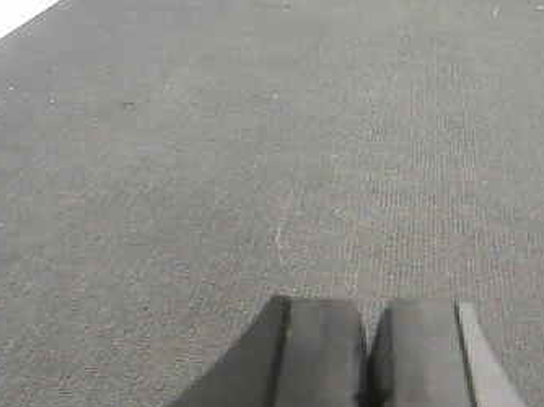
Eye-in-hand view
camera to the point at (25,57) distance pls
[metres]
About 0.578 metres from the camera.
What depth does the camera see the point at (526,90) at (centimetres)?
The point at (526,90) sits about 58.3 centimetres away.
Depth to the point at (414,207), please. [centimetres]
I'd estimate 41.9 centimetres.
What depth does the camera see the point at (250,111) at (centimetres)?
Its depth is about 51.8 centimetres.
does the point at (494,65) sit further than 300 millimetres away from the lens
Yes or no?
yes
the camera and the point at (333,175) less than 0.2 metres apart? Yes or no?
no
